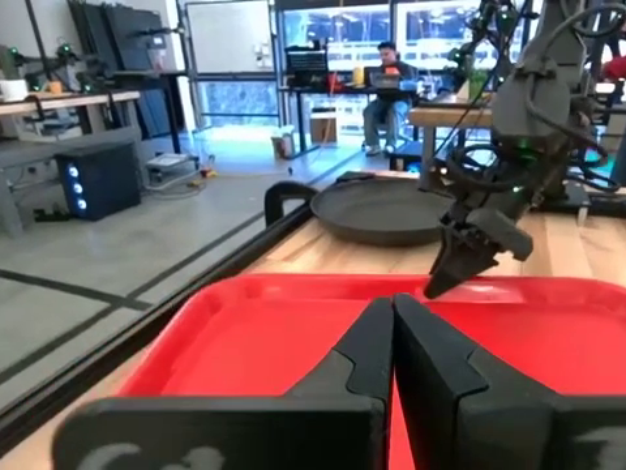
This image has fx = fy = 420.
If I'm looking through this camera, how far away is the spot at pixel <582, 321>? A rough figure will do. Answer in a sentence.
As far as I can tell, the spot at pixel <582, 321> is 0.4 meters from the camera.

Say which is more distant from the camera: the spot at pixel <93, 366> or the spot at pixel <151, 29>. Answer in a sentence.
Of the spot at pixel <93, 366> and the spot at pixel <151, 29>, the more distant from the viewpoint is the spot at pixel <151, 29>.

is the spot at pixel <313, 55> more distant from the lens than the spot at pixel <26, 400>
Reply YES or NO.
YES

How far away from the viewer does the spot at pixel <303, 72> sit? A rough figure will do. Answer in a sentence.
The range from the camera to the spot at pixel <303, 72> is 4.4 meters.

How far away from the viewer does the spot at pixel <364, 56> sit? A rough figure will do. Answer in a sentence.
Measured from the camera, the spot at pixel <364, 56> is 4.4 meters away.

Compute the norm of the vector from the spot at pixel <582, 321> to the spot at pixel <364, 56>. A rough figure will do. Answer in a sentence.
The distance from the spot at pixel <582, 321> to the spot at pixel <364, 56> is 4.5 meters.

